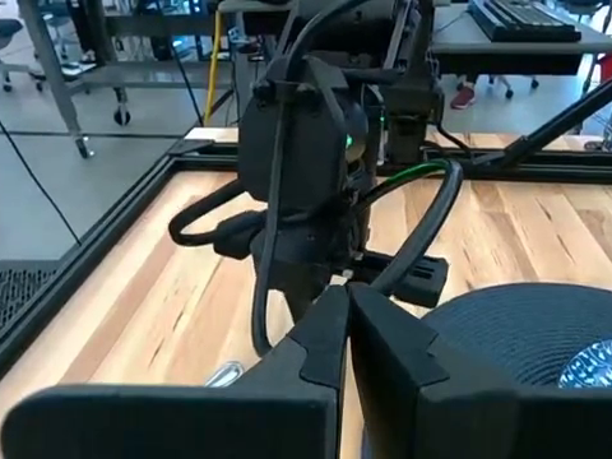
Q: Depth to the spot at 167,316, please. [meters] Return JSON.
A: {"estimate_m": 0.414}
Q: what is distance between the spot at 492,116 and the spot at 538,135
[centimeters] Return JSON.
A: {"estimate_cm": 252.0}
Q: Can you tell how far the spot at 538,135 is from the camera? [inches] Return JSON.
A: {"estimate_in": 22.9}
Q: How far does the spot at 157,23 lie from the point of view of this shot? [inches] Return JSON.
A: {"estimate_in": 113.4}
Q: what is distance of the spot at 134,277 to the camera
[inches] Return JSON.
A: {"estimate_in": 18.3}
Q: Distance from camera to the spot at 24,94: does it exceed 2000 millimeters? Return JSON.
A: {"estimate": true}
